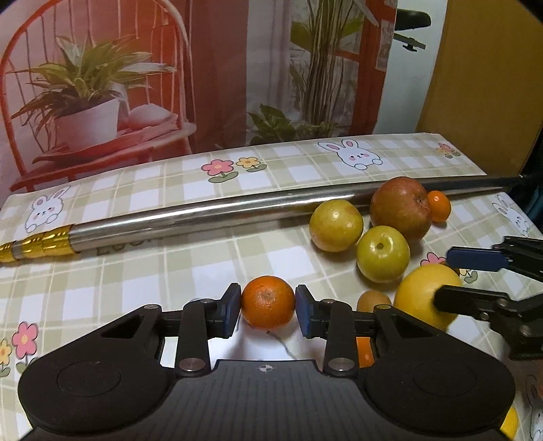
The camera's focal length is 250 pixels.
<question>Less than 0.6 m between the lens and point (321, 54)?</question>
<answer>yes</answer>
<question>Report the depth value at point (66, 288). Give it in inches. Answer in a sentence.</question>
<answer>Looking through the camera, point (66, 288) is about 6.6 in away.</answer>
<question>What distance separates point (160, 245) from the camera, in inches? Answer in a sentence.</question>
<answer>The depth of point (160, 245) is 8.1 in.</answer>
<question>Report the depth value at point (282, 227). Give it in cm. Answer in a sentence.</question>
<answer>Relative to the camera, point (282, 227) sits at a depth of 22.8 cm.</answer>
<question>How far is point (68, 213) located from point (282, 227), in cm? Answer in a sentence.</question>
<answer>Point (282, 227) lies at a distance from point (68, 213) of about 25.1 cm.</answer>
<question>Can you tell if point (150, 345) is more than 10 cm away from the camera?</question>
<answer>no</answer>
